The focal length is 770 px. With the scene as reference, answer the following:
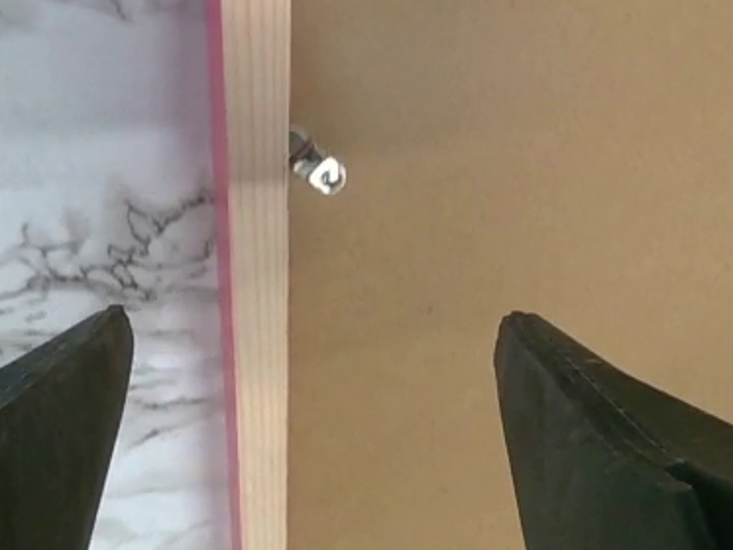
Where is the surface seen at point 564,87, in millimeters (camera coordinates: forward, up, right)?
(203, 50, 53)

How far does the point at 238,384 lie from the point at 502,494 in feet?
0.413

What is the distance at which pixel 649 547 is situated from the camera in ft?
0.260

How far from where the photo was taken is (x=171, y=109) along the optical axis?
176 mm

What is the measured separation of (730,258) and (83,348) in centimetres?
22.0

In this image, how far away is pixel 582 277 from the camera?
0.797ft

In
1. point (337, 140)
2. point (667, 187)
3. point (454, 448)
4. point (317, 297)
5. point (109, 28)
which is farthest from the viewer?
point (454, 448)

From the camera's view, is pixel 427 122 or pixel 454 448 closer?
pixel 427 122

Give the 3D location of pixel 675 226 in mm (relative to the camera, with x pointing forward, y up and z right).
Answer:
(245, 15, 98)

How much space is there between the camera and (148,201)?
0.187 m

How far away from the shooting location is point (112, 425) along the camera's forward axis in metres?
0.137

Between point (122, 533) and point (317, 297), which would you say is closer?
point (317, 297)

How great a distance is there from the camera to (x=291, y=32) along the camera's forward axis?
17.1cm

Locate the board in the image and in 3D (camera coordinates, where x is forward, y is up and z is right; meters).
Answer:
[602, 50], at (0.200, 0.059, 0.062)

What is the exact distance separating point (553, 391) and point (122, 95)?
0.116 metres

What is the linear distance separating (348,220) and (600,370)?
10.5 centimetres

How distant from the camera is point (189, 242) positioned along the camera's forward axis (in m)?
0.197

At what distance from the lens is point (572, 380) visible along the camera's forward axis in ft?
0.349
